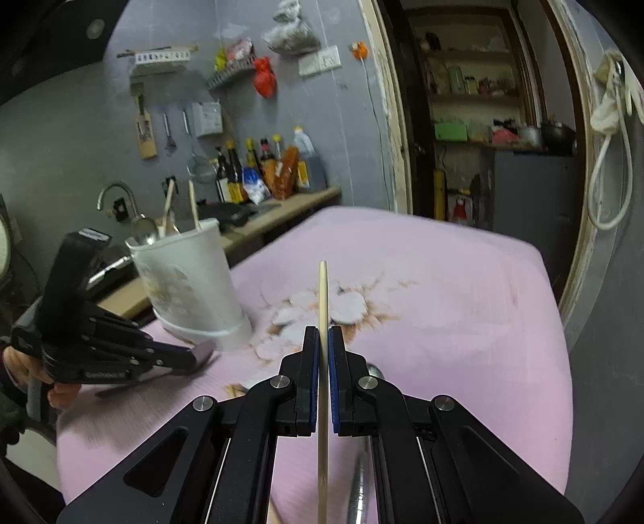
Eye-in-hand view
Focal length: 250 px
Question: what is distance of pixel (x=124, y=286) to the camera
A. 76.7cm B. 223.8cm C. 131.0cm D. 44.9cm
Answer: D

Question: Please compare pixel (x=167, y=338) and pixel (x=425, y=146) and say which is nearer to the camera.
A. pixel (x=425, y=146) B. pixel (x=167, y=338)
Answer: B

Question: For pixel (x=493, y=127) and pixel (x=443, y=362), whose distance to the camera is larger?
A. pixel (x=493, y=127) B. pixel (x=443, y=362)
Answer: A

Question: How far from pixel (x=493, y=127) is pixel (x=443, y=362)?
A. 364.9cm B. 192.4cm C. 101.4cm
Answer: B

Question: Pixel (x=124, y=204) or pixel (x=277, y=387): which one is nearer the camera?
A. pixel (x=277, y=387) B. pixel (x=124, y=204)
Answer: A

